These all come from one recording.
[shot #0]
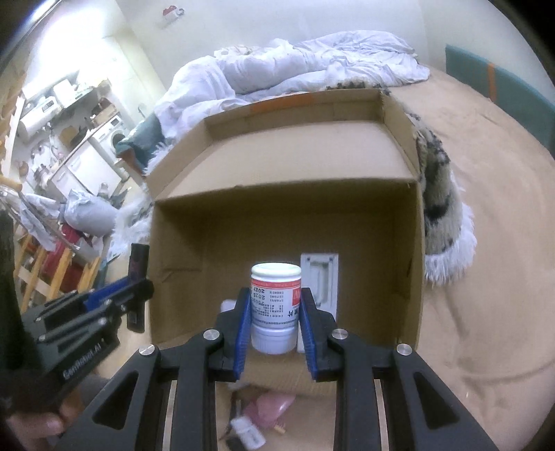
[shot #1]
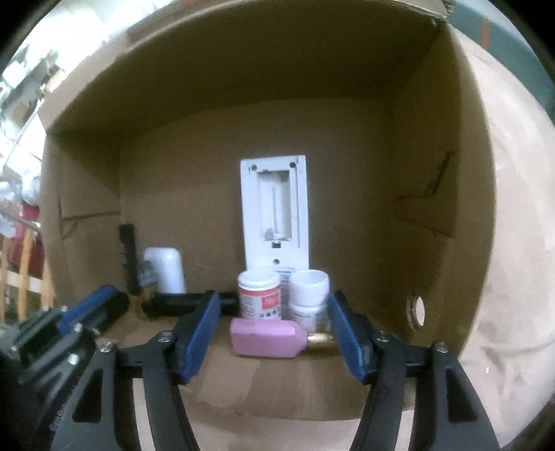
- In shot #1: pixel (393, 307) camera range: 13.1 cm
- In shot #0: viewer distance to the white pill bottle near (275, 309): 10.1 cm
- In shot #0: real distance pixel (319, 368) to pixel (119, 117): 356.6 cm
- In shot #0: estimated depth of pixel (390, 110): 18.2 cm
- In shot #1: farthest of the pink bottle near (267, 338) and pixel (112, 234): pixel (112, 234)
